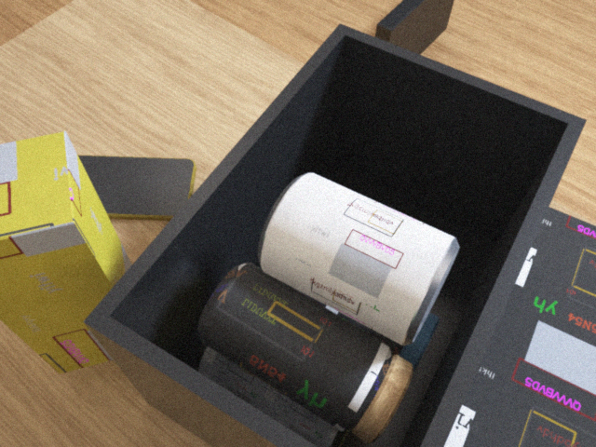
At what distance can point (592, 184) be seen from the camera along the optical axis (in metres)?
1.746

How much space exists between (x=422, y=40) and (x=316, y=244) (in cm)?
181.4

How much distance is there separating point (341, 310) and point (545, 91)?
1876mm

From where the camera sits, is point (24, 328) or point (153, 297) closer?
point (153, 297)

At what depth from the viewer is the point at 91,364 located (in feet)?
1.570

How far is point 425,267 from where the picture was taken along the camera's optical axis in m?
0.321

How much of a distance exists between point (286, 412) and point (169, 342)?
0.323 ft

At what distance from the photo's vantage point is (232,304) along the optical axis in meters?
0.355

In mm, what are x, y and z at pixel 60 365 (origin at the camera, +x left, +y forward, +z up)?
(193, 463, -116)

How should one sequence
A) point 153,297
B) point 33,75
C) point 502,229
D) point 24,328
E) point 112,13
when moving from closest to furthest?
1. point 153,297
2. point 24,328
3. point 502,229
4. point 33,75
5. point 112,13

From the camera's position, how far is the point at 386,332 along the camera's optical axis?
34.2 centimetres

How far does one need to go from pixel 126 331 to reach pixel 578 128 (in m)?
0.330

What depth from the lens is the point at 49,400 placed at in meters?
0.465

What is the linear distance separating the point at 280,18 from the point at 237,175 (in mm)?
1916

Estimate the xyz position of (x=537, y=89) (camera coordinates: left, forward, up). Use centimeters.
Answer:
(-82.8, 196.3, 46.1)

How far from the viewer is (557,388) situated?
0.472m

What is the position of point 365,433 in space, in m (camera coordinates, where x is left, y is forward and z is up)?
(-0.041, 0.348, -0.129)

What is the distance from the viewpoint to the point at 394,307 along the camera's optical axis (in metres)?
0.325

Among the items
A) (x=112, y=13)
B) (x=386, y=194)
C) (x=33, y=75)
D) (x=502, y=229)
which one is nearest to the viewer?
(x=502, y=229)

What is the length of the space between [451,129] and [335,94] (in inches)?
4.09

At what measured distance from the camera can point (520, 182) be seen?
0.468 metres

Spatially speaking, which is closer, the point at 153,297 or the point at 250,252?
the point at 153,297
